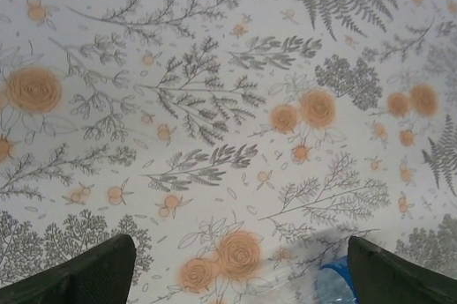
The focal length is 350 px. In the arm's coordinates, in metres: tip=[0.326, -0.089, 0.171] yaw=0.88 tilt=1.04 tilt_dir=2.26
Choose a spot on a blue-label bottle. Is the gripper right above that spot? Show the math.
Blue-label bottle: at (341, 296)
Spot straight below the gripper: (184, 245)
Gap right in the picture ≈ 0.132 m
Gap up in the picture ≈ -0.043 m
Picture right, in the arm's axes = (cos(yaw), sin(yaw)) = (cos(0.88), sin(0.88)) = (0.637, 0.771)
Picture up, in the arm's axes = (-sin(yaw), cos(yaw)) = (-0.771, 0.637)
Move = gap right · picture right + gap up · picture up = 0.132 · (0.637, 0.771) + (-0.043) · (-0.771, 0.637) = (0.117, 0.074) m
New position = tip + move = (0.326, -0.089) + (0.117, 0.074) = (0.443, -0.015) m
Distance to move = √(0.117² + 0.074²) = 0.138 m
Lined up (within 0.02 m)? 0.138 ≥ 0.02, so no
